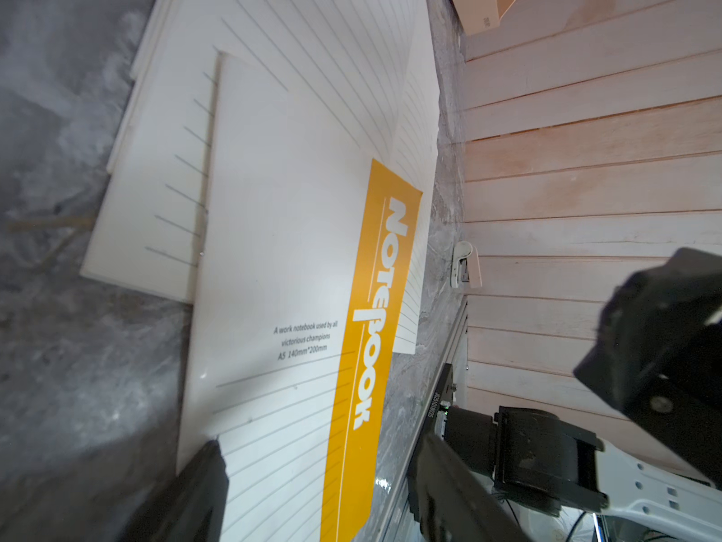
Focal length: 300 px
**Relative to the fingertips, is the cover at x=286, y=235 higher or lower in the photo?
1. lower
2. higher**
2. higher

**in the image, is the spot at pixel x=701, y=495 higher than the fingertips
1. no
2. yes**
1. no

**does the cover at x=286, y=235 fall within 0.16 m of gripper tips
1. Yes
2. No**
1. Yes

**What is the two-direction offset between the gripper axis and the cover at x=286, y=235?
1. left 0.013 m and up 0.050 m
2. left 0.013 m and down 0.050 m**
1. left 0.013 m and up 0.050 m

